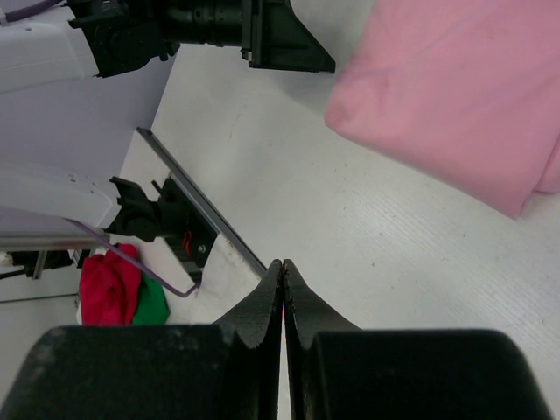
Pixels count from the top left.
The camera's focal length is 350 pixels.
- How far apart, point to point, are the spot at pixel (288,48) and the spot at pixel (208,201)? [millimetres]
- ~315 millimetres
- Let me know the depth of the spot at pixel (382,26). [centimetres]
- ~35.8 centimetres
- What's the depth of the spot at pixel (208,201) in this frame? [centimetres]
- ~59.8 centimetres
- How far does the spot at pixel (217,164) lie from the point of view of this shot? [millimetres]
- ~588 millimetres
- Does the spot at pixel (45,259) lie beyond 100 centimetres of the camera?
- Yes
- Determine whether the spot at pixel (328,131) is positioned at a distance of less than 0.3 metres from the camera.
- No
